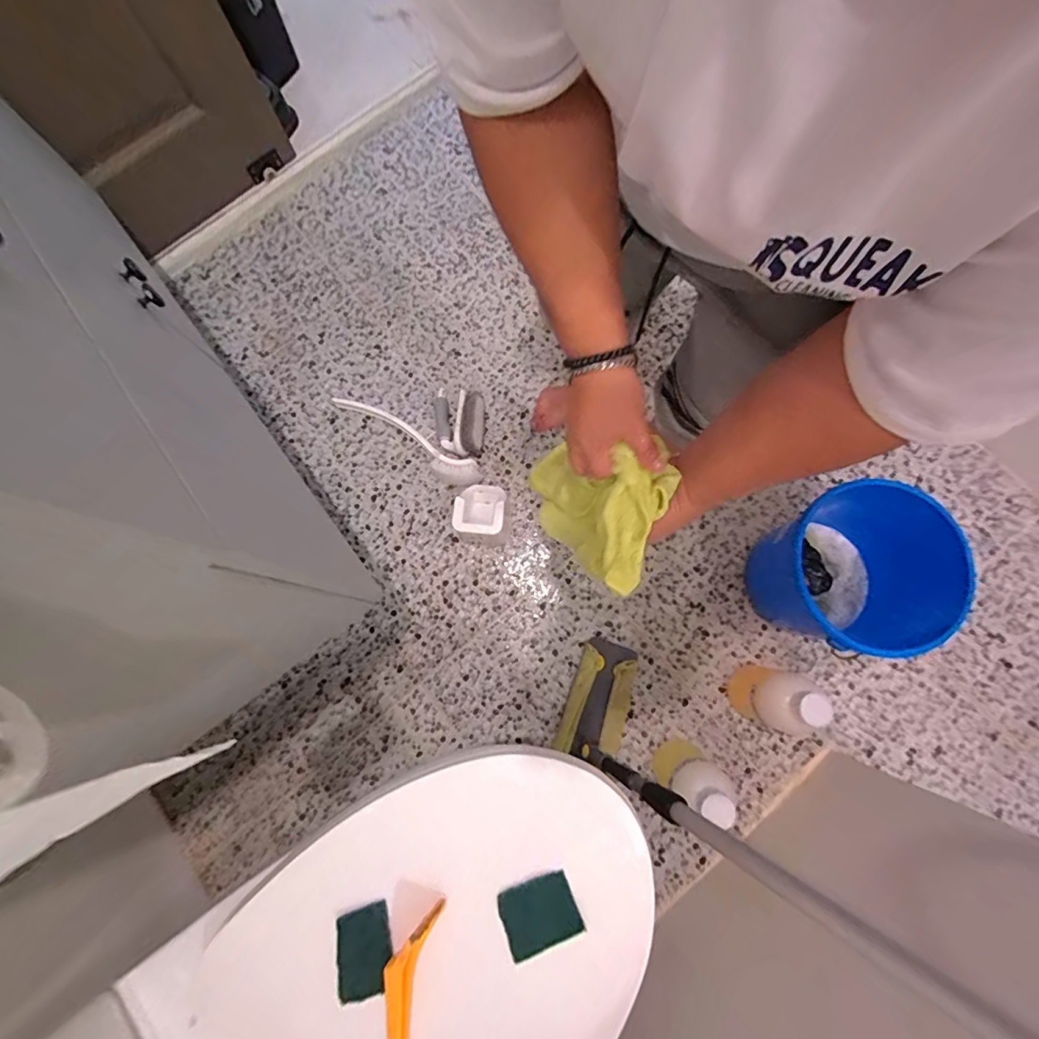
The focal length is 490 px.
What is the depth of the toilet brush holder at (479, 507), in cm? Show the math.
Endpoints: (452, 510), (505, 510)
Real span ≈ 10.4 cm
Span in pixels = 505 - 452 = 53 px
Depth = focal length × real span / span in pixels = 490 × 10.4 / 53 = 96.2 cm
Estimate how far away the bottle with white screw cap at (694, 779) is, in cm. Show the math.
Endpoints: (655, 749), (737, 818)
Real span ≈ 17.5 cm
Span in pixels = √((737 - 655)² + (818 - 749)²) = 107 px
Depth = focal length × real span / span in pixels = 490 × 17.5 / 107 = 80.1 cm
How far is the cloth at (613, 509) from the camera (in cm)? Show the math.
Endpoints: (533, 467), (661, 518)
Real span ≈ 15.0 cm
Span in pixels = √((661 - 533)² + (518 - 467)²) = 138 px
Depth = focal length × real span / span in pixels = 490 × 15.0 / 138 = 53.3 cm
